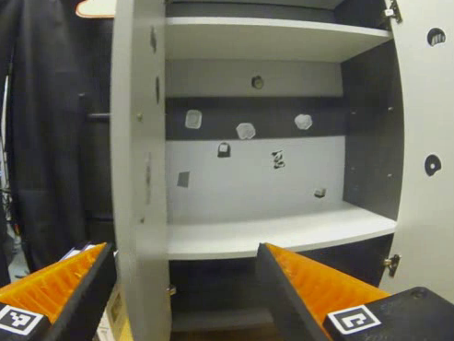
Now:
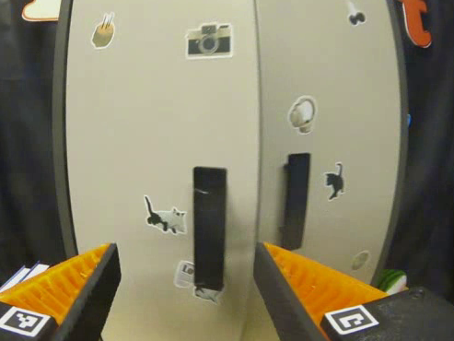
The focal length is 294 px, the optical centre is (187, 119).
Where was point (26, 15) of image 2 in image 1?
[80, 12]
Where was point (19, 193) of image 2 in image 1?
[67, 178]
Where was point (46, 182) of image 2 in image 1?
[95, 167]
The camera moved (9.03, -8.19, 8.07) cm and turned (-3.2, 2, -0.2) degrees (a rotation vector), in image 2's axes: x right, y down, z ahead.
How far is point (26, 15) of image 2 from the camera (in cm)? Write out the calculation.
In image 1: (80, 12)
Lens distortion: too large to triangulate
Depth ≈ 67.2 cm
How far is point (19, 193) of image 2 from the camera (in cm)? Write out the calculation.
In image 1: (67, 178)
Lens distortion: too large to triangulate
Depth ≈ 69.9 cm
